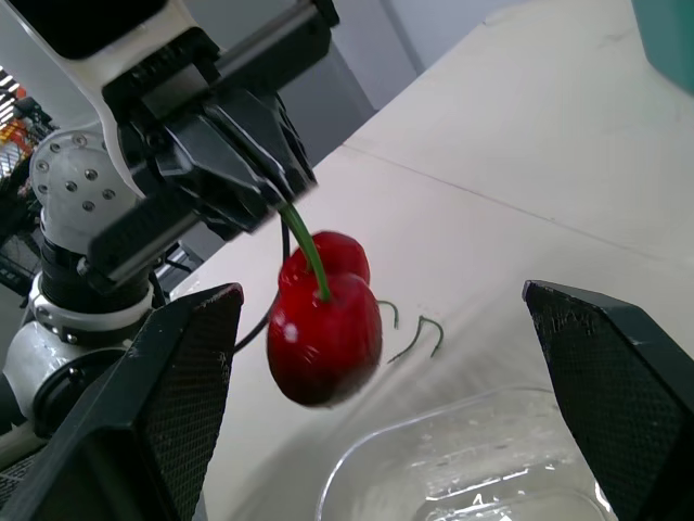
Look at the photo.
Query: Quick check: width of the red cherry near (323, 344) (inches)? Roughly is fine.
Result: 1
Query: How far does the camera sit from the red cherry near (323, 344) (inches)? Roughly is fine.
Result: 4
